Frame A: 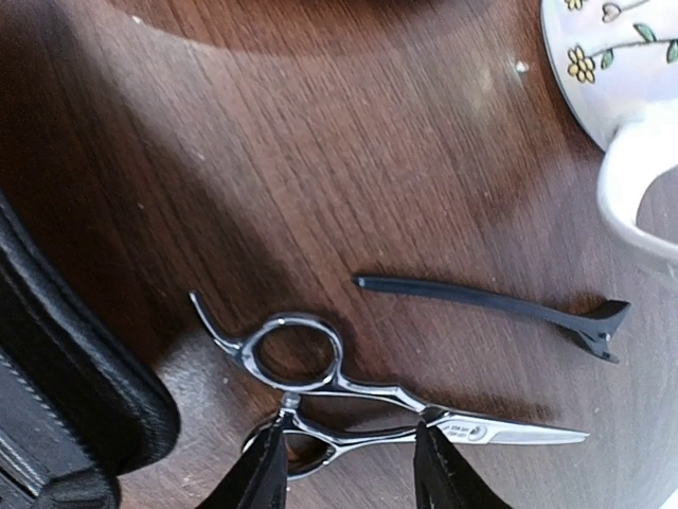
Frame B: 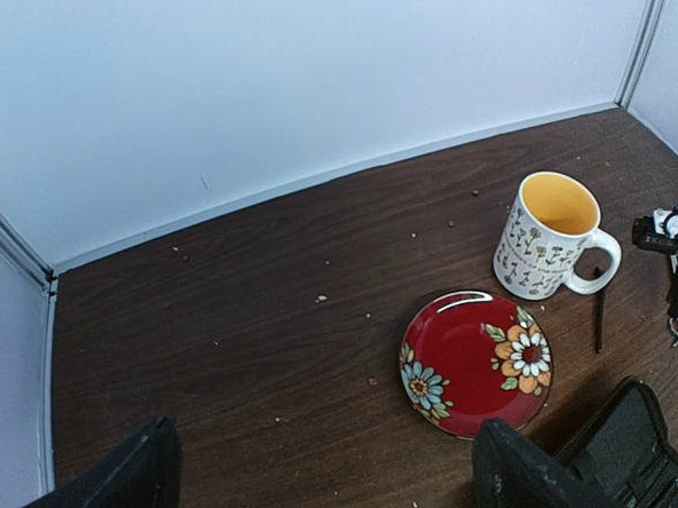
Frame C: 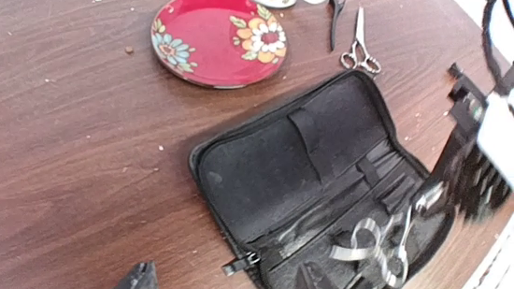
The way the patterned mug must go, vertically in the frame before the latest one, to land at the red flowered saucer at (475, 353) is down.
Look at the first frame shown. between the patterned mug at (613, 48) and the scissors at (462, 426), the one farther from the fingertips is the patterned mug.
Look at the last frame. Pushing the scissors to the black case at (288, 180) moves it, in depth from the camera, closer
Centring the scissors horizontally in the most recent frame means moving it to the left.
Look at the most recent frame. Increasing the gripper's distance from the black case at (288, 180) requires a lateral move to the left.
